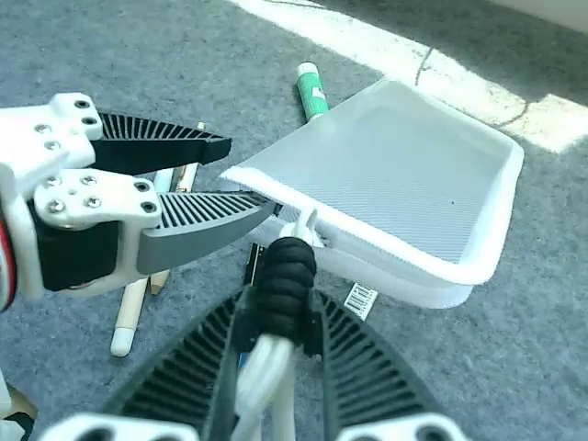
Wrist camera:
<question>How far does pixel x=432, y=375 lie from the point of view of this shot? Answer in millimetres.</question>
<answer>The distance between the lens and pixel x=432, y=375 is 241 millimeters.</answer>
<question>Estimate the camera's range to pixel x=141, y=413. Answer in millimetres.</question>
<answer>Seen from the camera, pixel x=141, y=413 lies at a depth of 78 millimeters.</answer>
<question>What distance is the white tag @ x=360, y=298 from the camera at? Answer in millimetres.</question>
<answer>The camera sees the white tag @ x=360, y=298 at a depth of 250 millimeters.</answer>
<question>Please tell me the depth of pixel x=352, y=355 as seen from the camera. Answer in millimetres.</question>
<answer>Looking through the camera, pixel x=352, y=355 is about 97 millimeters away.</answer>
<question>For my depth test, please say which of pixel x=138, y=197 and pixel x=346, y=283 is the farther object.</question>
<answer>Comparing how far pixel x=138, y=197 and pixel x=346, y=283 are from the camera, the farther is pixel x=346, y=283.</answer>
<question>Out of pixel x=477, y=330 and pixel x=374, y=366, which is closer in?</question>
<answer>In the comparison between pixel x=477, y=330 and pixel x=374, y=366, the closer to the camera is pixel x=374, y=366.</answer>
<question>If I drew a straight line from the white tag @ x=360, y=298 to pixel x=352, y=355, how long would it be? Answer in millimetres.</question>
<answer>The estimated distance from pixel x=352, y=355 to the white tag @ x=360, y=298 is 156 millimeters.</answer>
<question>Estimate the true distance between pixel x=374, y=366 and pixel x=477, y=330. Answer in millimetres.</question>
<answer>Going straight from pixel x=374, y=366 to pixel x=477, y=330 covers 188 millimeters.</answer>
